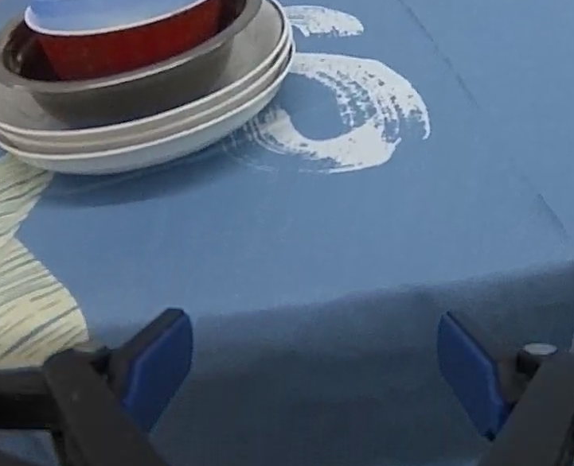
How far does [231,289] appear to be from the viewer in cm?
22.7

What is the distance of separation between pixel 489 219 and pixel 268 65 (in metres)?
0.13

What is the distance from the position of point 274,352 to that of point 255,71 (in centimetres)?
13.1

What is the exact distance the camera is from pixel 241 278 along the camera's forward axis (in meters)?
0.23

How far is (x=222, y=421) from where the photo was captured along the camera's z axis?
0.765ft

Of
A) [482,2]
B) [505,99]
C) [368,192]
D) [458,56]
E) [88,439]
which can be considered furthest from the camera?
[482,2]

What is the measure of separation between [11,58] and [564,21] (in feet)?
1.24

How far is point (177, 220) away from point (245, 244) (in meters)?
0.04

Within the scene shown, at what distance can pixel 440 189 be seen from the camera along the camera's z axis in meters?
0.26

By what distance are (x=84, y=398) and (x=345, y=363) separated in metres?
0.15

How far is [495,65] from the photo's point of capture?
34.2 centimetres

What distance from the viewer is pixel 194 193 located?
10.87 inches

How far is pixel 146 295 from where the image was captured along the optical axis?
0.23 meters

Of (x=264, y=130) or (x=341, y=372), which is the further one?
(x=264, y=130)

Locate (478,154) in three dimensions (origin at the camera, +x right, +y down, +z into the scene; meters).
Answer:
(0.092, -0.037, 0.276)

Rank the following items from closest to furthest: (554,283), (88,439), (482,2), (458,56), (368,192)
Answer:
(88,439) → (554,283) → (368,192) → (458,56) → (482,2)

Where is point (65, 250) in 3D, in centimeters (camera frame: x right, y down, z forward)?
(-9.9, 0.9, 25.3)

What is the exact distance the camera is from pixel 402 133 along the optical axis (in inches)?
11.67

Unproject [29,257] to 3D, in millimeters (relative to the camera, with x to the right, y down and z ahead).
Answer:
(-116, 13, 251)

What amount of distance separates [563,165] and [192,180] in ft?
0.59

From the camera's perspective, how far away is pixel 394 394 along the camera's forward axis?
23.0 centimetres

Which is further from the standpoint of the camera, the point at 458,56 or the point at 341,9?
the point at 341,9

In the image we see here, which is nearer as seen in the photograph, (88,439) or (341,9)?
(88,439)
